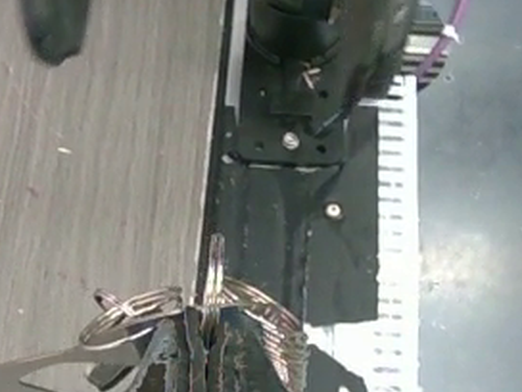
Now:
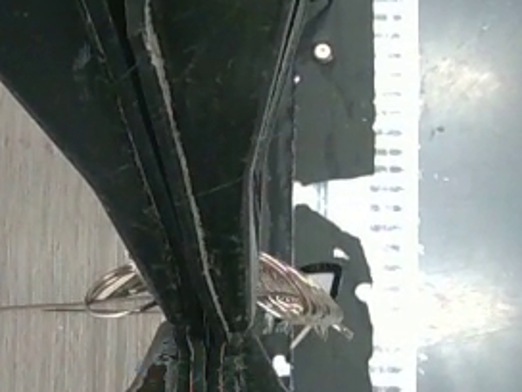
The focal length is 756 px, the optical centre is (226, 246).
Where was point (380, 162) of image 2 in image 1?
[383, 309]
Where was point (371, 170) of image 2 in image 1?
[374, 316]
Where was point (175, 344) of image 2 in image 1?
on the gripper
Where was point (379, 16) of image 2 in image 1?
[383, 183]
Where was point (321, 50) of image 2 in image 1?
[332, 209]
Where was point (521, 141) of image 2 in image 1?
[510, 296]
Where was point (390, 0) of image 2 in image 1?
[393, 170]
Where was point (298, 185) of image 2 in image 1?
[308, 326]
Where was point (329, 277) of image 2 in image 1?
out of view
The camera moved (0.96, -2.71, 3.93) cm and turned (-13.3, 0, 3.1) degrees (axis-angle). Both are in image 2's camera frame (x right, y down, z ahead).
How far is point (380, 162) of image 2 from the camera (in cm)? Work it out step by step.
Match in image 1: (383, 309)
Lens distortion: small
With the camera's turn undone = (383, 309) rotated by (13.3, 0, -3.1) degrees = (383, 124)
Shift in y = 124 − 162 = -38 px
Pixels from centre = 124 − 246 = -122 px
Depth = (focal length × move down − pixels from centre × move ahead) ÷ shift = (756 × (-2.71) − (-122) × 3.93) ÷ (-38) = (-2048.76 − (-479.46)) ÷ (-38) = -1569.3 ÷ (-38) = 41.3 cm
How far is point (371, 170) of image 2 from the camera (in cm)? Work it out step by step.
Match in image 1: (374, 316)
Lens distortion: small
With the camera's turn undone = (374, 316) rotated by (13.3, 0, -3.1) degrees = (374, 131)
Shift in y = 131 − 170 = -39 px
Pixels from centre = 131 − 246 = -115 px
Depth = (focal length × move down − pixels from centre × move ahead) ÷ shift = (756 × (-2.71) − (-115) × 3.93) ÷ (-39) = (-2048.76 − (-451.95)) ÷ (-39) = -1596.81 ÷ (-39) = 40.9 cm
